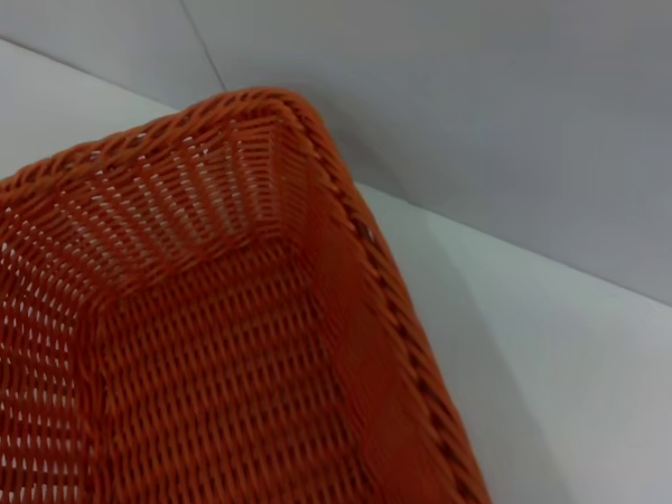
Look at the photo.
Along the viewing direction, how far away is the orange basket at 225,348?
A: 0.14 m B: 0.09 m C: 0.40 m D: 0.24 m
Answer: C
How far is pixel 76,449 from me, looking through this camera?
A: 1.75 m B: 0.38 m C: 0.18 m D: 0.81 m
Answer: B
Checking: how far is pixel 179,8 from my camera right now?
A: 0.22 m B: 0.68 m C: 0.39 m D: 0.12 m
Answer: C
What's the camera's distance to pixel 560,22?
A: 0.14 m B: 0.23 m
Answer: B
